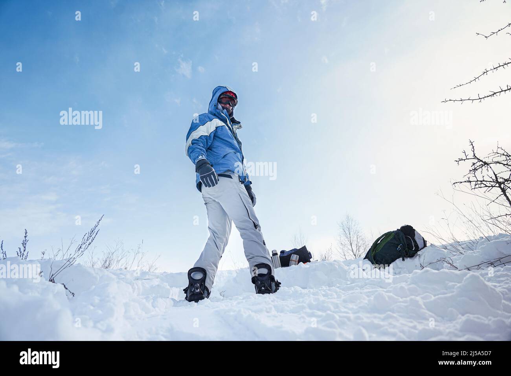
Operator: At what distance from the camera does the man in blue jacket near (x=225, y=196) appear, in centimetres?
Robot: 208.3 cm
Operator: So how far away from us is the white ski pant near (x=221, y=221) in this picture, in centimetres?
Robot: 218.2 cm
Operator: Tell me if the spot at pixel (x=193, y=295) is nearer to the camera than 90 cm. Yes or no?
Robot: no
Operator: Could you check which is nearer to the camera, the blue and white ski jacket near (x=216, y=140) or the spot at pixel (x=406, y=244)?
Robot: the blue and white ski jacket near (x=216, y=140)
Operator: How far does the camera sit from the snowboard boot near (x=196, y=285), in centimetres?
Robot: 184.4 cm
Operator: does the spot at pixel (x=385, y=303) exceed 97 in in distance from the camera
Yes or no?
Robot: no
